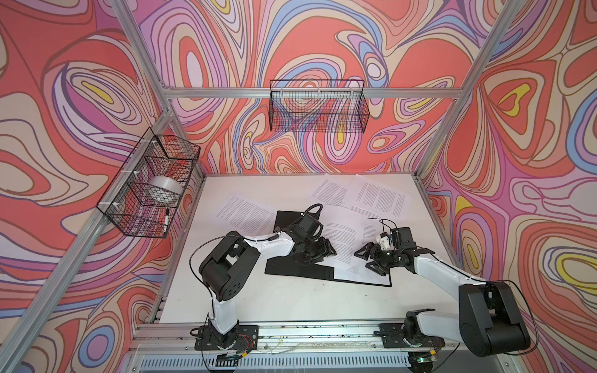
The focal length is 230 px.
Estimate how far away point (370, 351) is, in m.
0.728
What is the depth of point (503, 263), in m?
0.755
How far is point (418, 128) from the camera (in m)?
1.090
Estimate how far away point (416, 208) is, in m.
1.108
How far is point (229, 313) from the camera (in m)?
0.601
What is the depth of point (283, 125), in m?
1.064
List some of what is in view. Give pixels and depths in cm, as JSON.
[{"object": "white tape roll", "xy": [162, 190], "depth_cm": 71.3}]
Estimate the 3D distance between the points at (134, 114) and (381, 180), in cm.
112.5
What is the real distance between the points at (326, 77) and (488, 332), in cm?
90.7
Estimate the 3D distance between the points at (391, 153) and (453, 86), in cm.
37.5
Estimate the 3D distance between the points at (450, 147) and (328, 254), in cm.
77.0
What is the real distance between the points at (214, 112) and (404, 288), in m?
1.064
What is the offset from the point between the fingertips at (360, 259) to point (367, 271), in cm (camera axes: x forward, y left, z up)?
-0.6, -2.4, -4.3
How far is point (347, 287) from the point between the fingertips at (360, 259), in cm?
11.6
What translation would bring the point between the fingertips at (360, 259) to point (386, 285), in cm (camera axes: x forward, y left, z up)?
-4.1, -8.6, -8.4
